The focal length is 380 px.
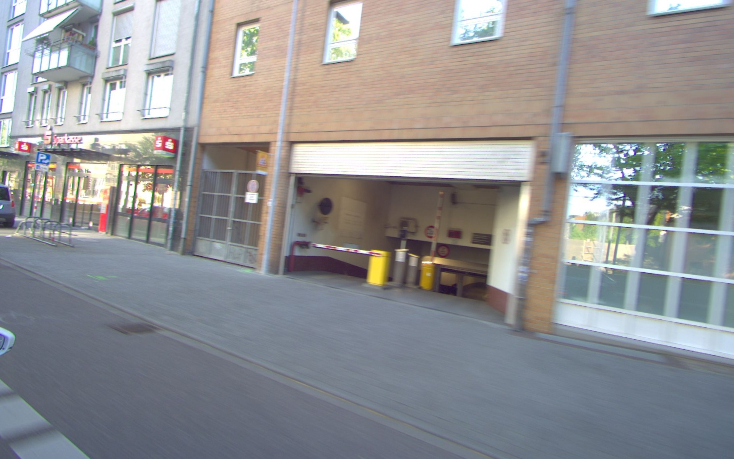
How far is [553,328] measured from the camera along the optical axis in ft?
24.9

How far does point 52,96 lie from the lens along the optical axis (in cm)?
1950

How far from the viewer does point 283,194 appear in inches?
446

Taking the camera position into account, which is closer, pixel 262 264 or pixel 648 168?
pixel 648 168

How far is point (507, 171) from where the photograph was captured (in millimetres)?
8319

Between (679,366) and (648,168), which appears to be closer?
(679,366)

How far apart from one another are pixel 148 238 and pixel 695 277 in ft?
54.3

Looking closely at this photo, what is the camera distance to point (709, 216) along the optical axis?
30.6ft

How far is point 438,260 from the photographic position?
2384 centimetres

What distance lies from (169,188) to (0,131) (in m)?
18.0

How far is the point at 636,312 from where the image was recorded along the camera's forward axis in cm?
707

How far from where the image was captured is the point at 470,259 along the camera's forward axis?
21.0 m

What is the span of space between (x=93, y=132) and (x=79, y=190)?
113 inches

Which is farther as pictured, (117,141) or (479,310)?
(117,141)

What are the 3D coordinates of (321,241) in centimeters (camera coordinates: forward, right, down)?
(1386, -172, 4)

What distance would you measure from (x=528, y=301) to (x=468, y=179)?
2.94 meters

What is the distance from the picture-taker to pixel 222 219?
14.6 m

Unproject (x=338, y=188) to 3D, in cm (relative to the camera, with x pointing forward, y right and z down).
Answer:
(1438, -116, -188)

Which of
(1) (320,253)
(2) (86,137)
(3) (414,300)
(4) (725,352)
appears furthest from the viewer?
(2) (86,137)

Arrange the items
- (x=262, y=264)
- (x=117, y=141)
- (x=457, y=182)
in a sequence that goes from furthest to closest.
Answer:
(x=117, y=141) → (x=262, y=264) → (x=457, y=182)

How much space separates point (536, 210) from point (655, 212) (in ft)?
14.9

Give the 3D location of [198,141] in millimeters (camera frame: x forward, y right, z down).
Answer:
(13402, -6053, -3351)

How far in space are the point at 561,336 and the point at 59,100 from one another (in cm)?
2441
